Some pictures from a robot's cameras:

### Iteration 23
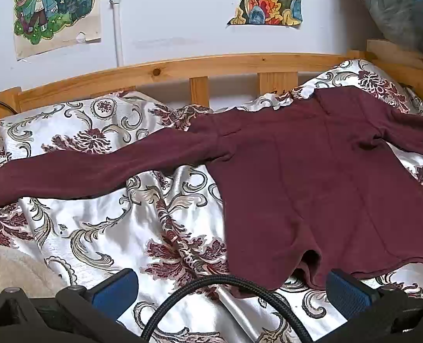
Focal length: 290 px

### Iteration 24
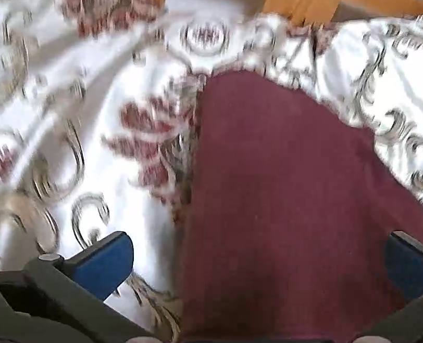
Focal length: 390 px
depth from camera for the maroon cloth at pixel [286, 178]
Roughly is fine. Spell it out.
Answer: Twenty-nine centimetres.
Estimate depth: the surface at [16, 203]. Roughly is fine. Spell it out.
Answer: Twenty-three centimetres.
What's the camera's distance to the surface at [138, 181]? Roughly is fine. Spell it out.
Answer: Thirty-two centimetres.
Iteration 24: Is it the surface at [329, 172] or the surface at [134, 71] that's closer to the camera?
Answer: The surface at [329, 172].
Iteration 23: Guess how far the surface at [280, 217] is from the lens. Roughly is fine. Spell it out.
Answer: Thirty-nine centimetres.
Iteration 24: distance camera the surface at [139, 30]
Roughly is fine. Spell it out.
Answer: Forty-four centimetres.
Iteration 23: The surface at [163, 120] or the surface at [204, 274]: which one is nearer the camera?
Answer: The surface at [204, 274].
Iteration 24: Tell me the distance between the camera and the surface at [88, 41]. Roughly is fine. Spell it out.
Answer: Forty centimetres.
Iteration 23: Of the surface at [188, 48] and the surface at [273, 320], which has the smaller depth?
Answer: The surface at [273, 320].
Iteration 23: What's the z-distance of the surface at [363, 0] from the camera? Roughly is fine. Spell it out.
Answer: Sixty-seven centimetres.
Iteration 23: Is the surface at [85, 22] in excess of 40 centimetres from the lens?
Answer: Yes.
